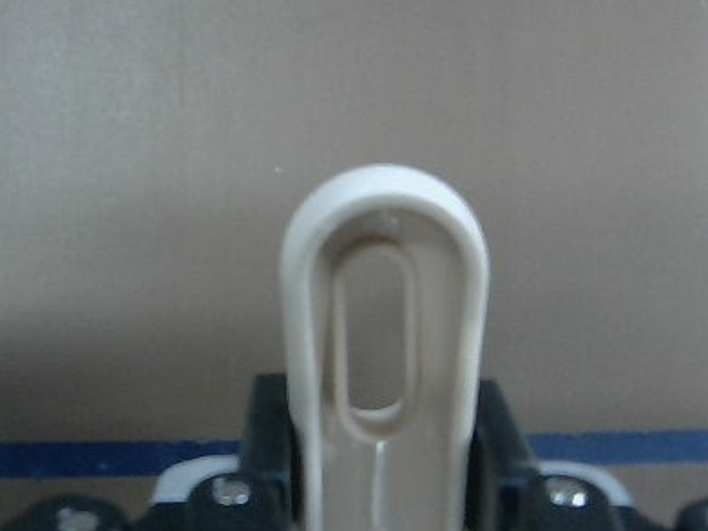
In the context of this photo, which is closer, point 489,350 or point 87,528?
point 87,528

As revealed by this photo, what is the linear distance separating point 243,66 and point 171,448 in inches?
4.25

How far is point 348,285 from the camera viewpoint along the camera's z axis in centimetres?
23.3

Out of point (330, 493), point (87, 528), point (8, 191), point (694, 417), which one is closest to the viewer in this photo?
point (87, 528)

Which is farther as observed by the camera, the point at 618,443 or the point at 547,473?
the point at 618,443

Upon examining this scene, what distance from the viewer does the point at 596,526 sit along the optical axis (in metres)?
0.10

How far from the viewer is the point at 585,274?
0.794 ft

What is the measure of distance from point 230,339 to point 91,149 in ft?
0.21

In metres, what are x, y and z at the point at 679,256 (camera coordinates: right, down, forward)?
(0.093, -0.003, 0.244)

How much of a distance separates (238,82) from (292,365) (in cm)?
11.8

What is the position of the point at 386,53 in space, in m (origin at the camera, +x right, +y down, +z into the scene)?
(0.009, -0.060, 0.235)

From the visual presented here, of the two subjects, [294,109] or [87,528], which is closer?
[87,528]

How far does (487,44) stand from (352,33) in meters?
0.04

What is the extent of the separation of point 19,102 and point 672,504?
217 millimetres

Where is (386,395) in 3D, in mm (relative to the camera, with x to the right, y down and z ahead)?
(9, 37, 238)

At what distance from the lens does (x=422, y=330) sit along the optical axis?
0.487 ft

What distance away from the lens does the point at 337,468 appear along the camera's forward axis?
156mm

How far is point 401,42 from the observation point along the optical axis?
0.23 meters

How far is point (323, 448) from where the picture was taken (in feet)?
0.51

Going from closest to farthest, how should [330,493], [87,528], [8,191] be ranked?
[87,528], [330,493], [8,191]

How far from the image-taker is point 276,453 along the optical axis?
0.12m

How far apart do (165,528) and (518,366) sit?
0.488 ft

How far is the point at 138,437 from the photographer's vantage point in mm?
230
